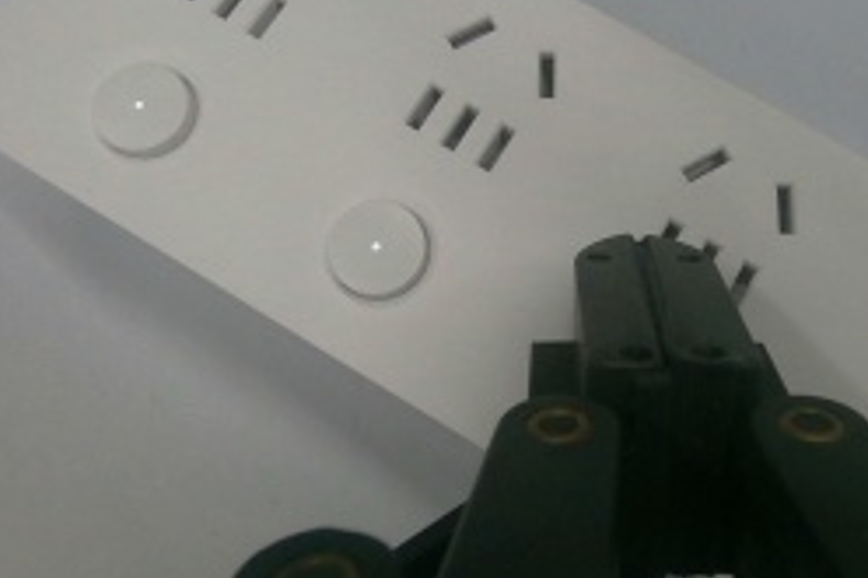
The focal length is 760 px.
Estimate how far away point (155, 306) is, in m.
0.138
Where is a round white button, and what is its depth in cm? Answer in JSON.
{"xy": [141, 96], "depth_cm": 11.2}
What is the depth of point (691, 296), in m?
0.082
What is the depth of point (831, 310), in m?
0.110
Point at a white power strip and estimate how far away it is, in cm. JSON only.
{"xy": [327, 103], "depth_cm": 11.4}
